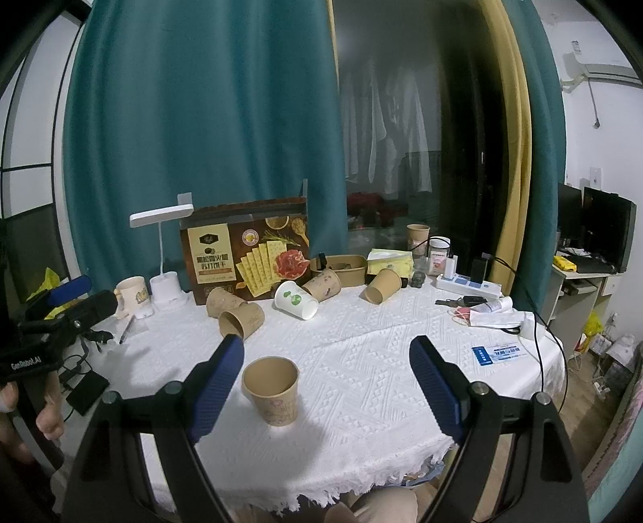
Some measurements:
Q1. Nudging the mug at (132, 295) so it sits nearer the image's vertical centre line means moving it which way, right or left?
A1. right

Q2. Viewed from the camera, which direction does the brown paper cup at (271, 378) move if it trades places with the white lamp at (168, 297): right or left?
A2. left

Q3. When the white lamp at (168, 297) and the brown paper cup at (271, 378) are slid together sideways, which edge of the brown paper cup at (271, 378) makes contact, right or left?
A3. left

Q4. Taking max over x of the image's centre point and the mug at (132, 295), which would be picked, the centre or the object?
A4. the centre

